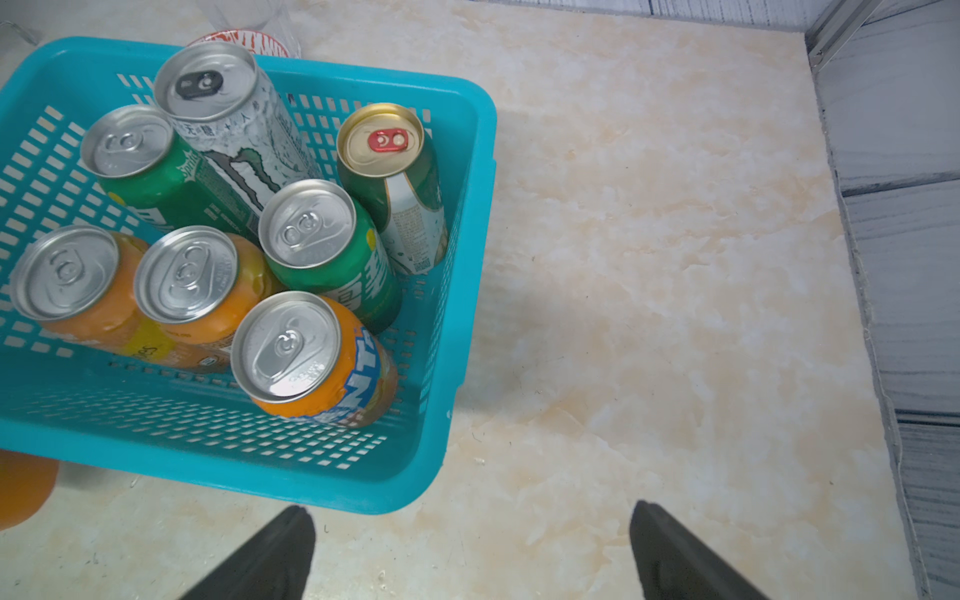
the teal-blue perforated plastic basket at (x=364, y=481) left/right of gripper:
left
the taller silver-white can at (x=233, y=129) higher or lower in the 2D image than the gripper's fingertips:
higher
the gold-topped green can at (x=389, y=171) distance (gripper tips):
17.3 cm
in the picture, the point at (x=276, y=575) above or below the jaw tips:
below
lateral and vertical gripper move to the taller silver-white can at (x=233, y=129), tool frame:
left by 12.6 cm, up by 9.1 cm
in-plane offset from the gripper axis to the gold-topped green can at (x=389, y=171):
left by 5.1 cm, up by 7.1 cm
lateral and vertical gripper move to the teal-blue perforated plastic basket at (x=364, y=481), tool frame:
left by 5.3 cm, down by 4.9 cm
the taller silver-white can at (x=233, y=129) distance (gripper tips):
20.5 cm
